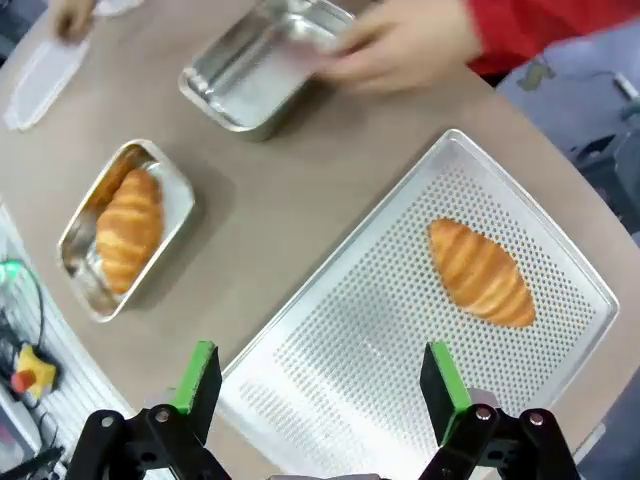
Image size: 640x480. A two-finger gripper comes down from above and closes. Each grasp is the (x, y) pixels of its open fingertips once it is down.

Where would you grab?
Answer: [[443, 301], [512, 253]]

